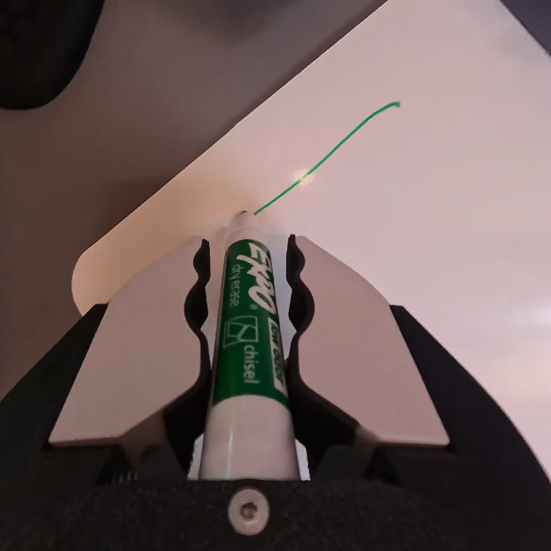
Question: At what distance from the camera does pixel 272,307 appear in centimetres? A rough figure will do.
Answer: 10 cm

Question: At what distance from the camera does pixel 308,54 appear in centimetres? A rough figure will do.
Answer: 15 cm

Question: At what distance from the camera does pixel 101,248 appear in centimetres? A rough figure will do.
Answer: 18 cm

Question: At what distance from the camera does pixel 143,179 appear in centimetres? A rough figure will do.
Answer: 17 cm

Question: At what distance from the camera does pixel 427,340 appear in centimetres? A rough figure will do.
Answer: 9 cm

Question: At what distance from the camera does pixel 254,126 appear in centimetres? A rough figure will do.
Answer: 16 cm

Question: 30 cm — is pixel 537,335 closer than that to the camera?
Answer: Yes

Question: Estimate the real-world distance between pixel 272,307 and pixel 308,54. Give it in centimetres. A rough figure will do.
Answer: 12 cm

